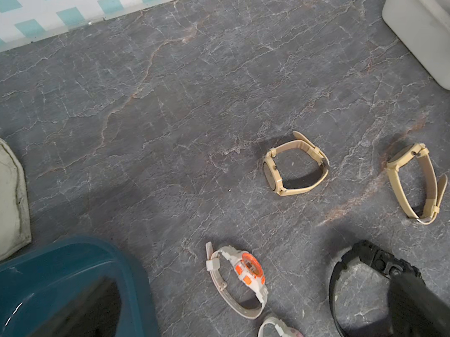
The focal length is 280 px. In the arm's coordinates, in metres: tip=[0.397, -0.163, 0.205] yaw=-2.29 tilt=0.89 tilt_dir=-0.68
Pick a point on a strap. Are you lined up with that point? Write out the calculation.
Strap: at (229, 252)
Going straight down, the gripper lands at: (258, 279)
Gap right in the picture ≈ -0.028 m
Gap up in the picture ≈ 0.021 m
Picture right, in the arm's axes = (cos(yaw), sin(yaw)) = (cos(-2.29), sin(-2.29)) = (-0.659, -0.752)
Picture up, in the arm's axes = (-sin(yaw), cos(yaw)) = (0.752, -0.659)
Move = gap right × picture right + gap up × picture up = -0.028 × (-0.659, -0.752) + 0.021 × (0.752, -0.659) = (0.034, 0.007) m
Goal = tip + move = (0.397, -0.163) + (0.034, 0.007) = (0.431, -0.156) m
Distance to move = √(0.034² + 0.007²) = 0.035 m
Lined up (within 0.02 m)? 0.035 ≥ 0.02, so no
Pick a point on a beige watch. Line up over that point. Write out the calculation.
Beige watch: at (302, 143)
Going straight down, the gripper lands at: (258, 279)
Gap right in the picture ≈ 0.049 m
Gap up in the picture ≈ 0.124 m
Picture right, in the arm's axes = (cos(yaw), sin(yaw)) = (cos(-2.29), sin(-2.29)) = (-0.659, -0.752)
Picture up, in the arm's axes = (-sin(yaw), cos(yaw)) = (0.752, -0.659)
Move = gap right × picture right + gap up × picture up = 0.049 × (-0.659, -0.752) + 0.124 × (0.752, -0.659) = (0.061, -0.119) m
Goal = tip + move = (0.397, -0.163) + (0.061, -0.119) = (0.458, -0.282) m
Distance to move = √(0.061² + (-0.119)²) = 0.134 m
Lined up before moving (within 0.02 m)? 0.134 ≥ 0.02, so no
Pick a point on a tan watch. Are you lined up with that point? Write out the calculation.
Tan watch: at (417, 151)
Going straight down, the gripper lands at: (258, 279)
Gap right in the picture ≈ 0.156 m
Gap up in the picture ≈ 0.104 m
Picture right, in the arm's axes = (cos(yaw), sin(yaw)) = (cos(-2.29), sin(-2.29)) = (-0.659, -0.752)
Picture up, in the arm's axes = (-sin(yaw), cos(yaw)) = (0.752, -0.659)
Move = gap right × picture right + gap up × picture up = 0.156 × (-0.659, -0.752) + 0.104 × (0.752, -0.659) = (-0.025, -0.186) m
Goal = tip + move = (0.397, -0.163) + (-0.025, -0.186) = (0.372, -0.349) m
Distance to move = √((-0.025)² + (-0.186)²) = 0.188 m
Lined up (within 0.02 m)? 0.188 ≥ 0.02, so no
